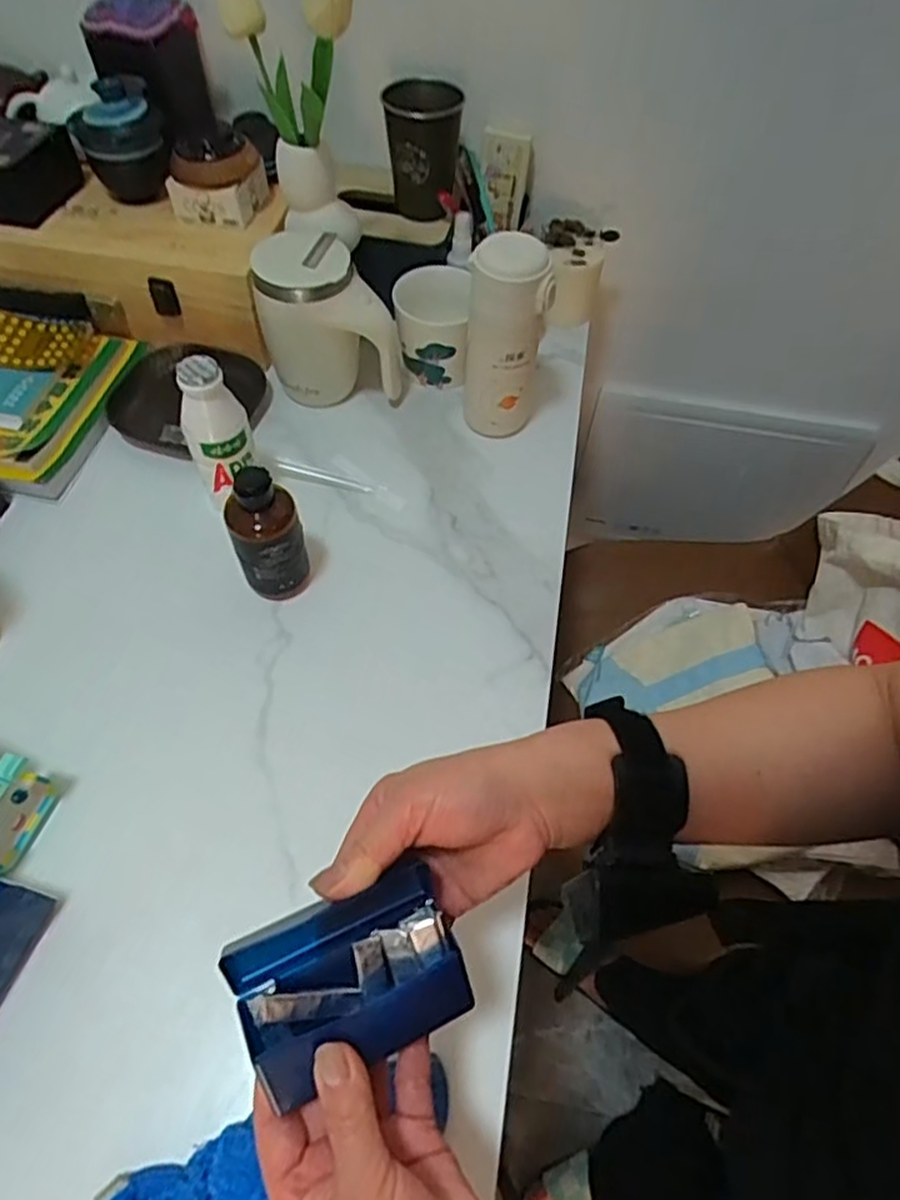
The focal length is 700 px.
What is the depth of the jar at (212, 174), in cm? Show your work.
Edges: (219, 119), (219, 225)
Real size ≈ 10.3 cm
Size in pixels = 225 - 119 = 106 px
Distance from the camera = focal length * real size / size in pixels = 700 * 10.3 / 106 = 68.0 cm
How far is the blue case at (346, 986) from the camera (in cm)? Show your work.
Edges: (244, 1038), (452, 933)
Real size ≈ 10.1 cm
Size in pixels = sqrt((452 - 244)^2 + (1038 - 933)^2) = 233 px
Distance from the camera = focal length * real size / size in pixels = 700 * 10.1 / 233 = 30.3 cm
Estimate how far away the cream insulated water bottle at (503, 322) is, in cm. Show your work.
Edges: (515, 231), (502, 438)
Real size ≈ 19.0 cm
Size in pixels = sqrt((515 - 502)^2 + (438 - 231)^2) = 207 px
Distance from the camera = focal length * real size / size in pixels = 700 * 19.0 / 207 = 64.3 cm
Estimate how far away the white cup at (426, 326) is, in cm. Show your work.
Edges: (433, 265), (425, 385)
Real size ≈ 12.2 cm
Size in pixels = sqrt((433 - 425)^2 + (385 - 265)^2) = 120 px
Distance from the camera = focal length * real size / size in pixels = 700 * 12.2 / 120 = 71.2 cm
